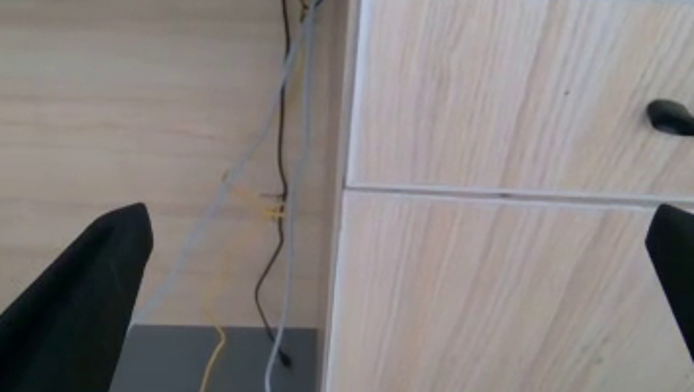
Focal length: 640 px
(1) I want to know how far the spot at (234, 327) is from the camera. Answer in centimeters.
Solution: 120.4cm
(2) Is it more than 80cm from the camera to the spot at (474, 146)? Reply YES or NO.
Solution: NO
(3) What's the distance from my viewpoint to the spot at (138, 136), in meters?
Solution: 0.928m
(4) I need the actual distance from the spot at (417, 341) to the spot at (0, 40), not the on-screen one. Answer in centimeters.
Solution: 66.7cm
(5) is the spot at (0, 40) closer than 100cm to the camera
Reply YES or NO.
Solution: YES
